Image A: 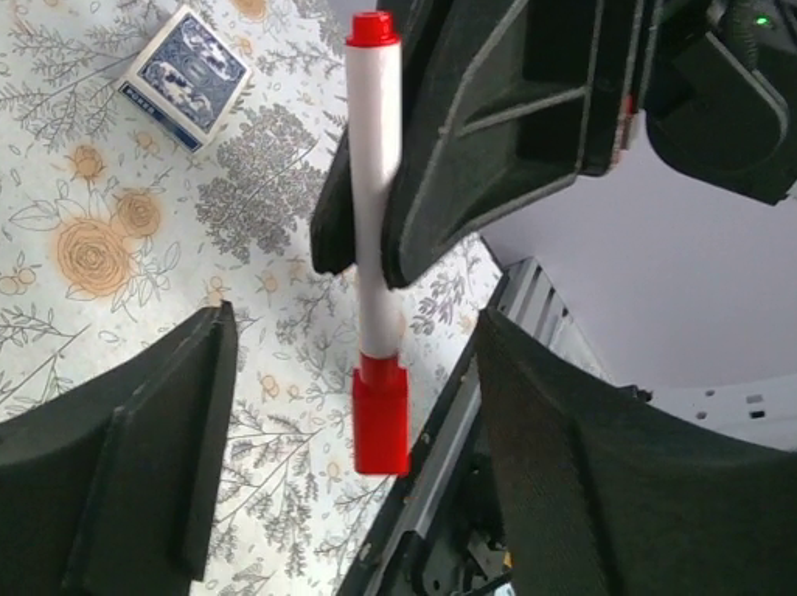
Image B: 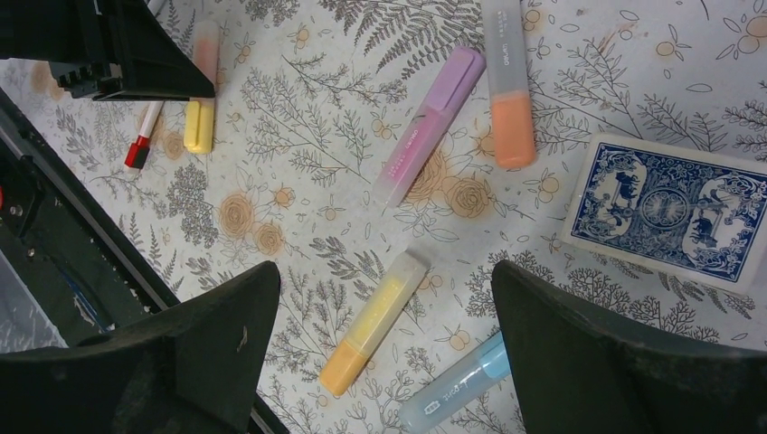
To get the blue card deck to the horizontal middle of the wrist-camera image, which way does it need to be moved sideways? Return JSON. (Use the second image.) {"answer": "left"}
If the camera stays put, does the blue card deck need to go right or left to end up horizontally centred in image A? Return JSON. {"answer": "right"}
